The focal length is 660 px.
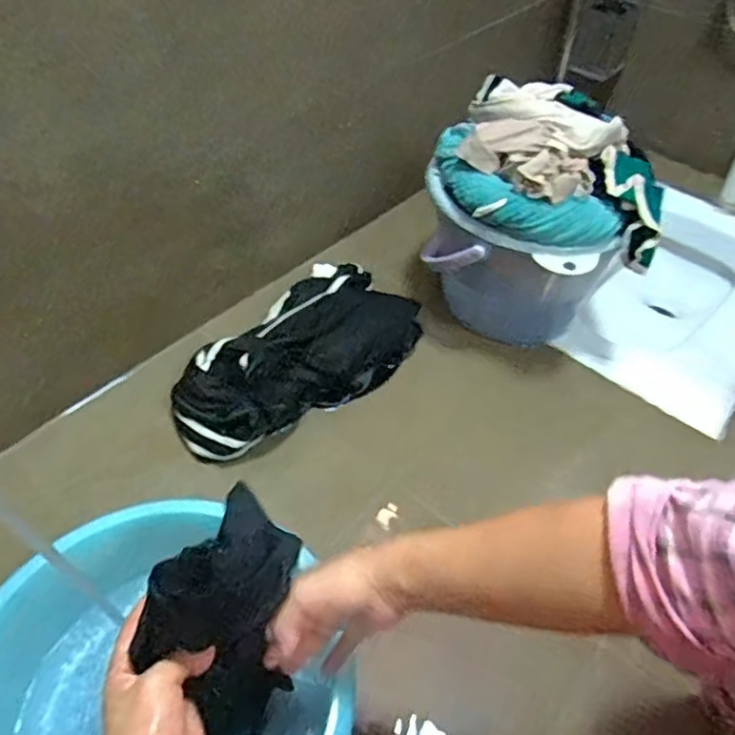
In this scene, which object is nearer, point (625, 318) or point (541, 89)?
point (541, 89)

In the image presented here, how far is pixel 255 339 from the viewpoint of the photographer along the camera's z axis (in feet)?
3.055

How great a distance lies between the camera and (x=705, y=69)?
117.5 centimetres

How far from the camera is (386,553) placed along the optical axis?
483 mm

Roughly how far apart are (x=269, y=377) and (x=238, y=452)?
0.372 ft

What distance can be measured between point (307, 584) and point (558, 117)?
64.2 centimetres

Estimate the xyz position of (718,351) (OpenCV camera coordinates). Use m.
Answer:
(0.644, -0.033, 1.198)

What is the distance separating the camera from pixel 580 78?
131.1 cm

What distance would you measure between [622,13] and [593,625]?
117.9cm

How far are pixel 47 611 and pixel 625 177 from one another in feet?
2.613

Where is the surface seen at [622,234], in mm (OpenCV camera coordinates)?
(321, -169, 819)

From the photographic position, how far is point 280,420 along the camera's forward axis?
2.977 feet

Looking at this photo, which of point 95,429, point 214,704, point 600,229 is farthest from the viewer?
point 95,429

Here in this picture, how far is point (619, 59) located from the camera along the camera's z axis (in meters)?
1.257

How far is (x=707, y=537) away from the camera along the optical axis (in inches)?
13.20

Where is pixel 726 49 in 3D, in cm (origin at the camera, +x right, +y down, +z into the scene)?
(63.6, -56.5, 112.3)

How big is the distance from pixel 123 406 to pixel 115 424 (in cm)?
2.9

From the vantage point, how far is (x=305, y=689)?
0.664m

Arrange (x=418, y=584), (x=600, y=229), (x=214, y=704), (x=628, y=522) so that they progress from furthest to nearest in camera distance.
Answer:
(x=600, y=229)
(x=214, y=704)
(x=418, y=584)
(x=628, y=522)

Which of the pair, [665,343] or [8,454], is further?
[665,343]

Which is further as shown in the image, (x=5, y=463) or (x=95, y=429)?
(x=95, y=429)

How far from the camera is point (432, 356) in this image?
1.019 m

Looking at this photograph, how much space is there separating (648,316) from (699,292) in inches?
4.15
